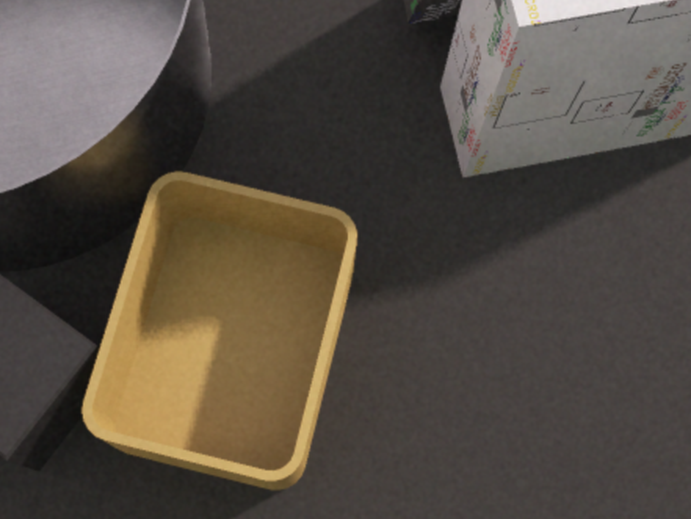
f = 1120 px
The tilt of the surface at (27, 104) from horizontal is 0 degrees.
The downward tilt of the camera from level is 75 degrees.
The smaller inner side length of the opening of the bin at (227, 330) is 6 centimeters.
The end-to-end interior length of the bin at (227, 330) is 8 centimeters.
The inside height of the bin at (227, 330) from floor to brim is 4 centimeters.
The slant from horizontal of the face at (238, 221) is 89 degrees.
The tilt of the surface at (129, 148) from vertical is 2 degrees.
